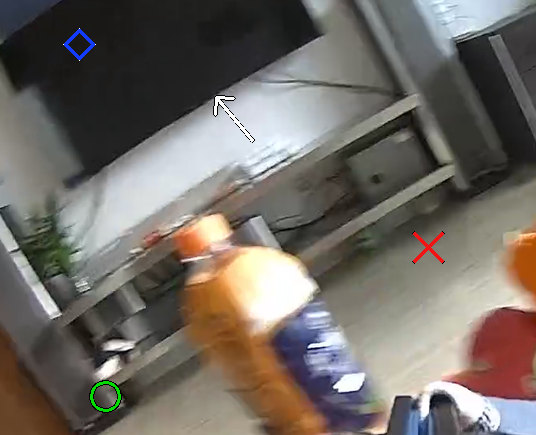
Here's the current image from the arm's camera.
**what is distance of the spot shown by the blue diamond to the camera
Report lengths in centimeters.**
232 cm

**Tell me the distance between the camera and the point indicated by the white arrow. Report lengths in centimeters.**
242 cm

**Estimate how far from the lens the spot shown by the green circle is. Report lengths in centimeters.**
236 cm

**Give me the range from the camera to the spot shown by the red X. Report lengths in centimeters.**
214 cm

